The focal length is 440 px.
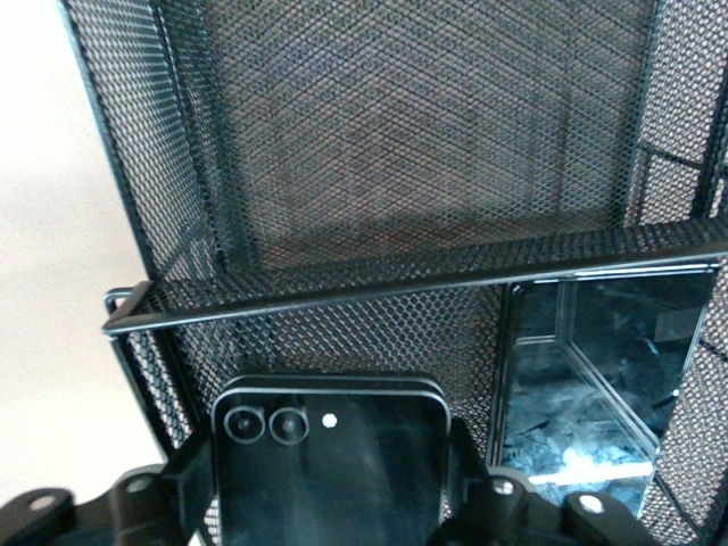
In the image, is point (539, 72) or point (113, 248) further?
point (113, 248)

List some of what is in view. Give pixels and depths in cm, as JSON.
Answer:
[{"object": "black flip phone", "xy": [331, 466], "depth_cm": 14.1}, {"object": "long black phone", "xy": [590, 387], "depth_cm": 16.2}]

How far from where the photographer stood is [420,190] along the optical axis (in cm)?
26.6

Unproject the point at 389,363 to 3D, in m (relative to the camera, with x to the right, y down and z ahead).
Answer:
(0.008, 0.032, 0.159)

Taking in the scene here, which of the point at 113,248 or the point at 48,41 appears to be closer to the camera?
the point at 48,41

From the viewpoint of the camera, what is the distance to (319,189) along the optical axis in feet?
0.855

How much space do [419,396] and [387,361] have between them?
0.024 metres

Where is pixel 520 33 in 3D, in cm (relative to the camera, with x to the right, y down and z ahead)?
(8.2, -12.9, 23.2)

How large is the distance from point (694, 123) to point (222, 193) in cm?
24.4

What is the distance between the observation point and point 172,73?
0.608ft

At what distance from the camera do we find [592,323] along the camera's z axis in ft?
0.490

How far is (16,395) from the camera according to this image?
30.9 centimetres

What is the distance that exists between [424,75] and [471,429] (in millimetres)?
181

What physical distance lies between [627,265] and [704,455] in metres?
0.179

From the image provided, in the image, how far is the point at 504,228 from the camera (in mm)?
280

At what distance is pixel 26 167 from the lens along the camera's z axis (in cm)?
24.5

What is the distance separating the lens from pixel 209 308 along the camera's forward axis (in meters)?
0.120

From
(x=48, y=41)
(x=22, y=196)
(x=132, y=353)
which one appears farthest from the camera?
(x=22, y=196)
